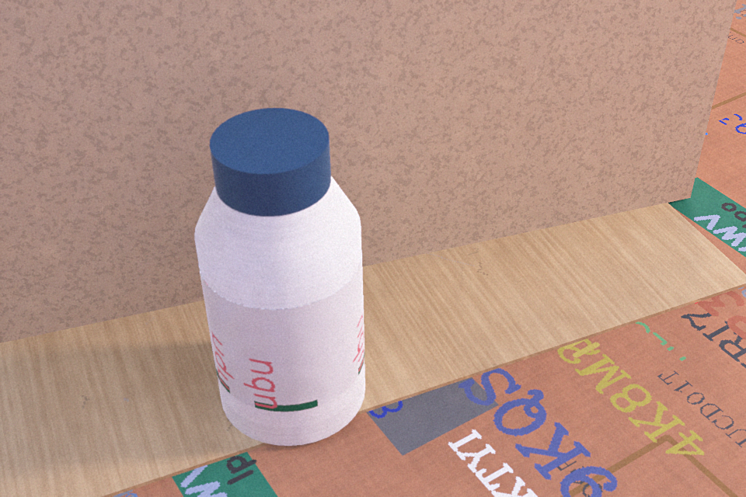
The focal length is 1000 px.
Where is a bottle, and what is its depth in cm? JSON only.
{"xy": [282, 279], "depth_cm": 25.2}
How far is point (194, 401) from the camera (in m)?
0.31
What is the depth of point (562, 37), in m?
0.32
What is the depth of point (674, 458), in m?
0.29
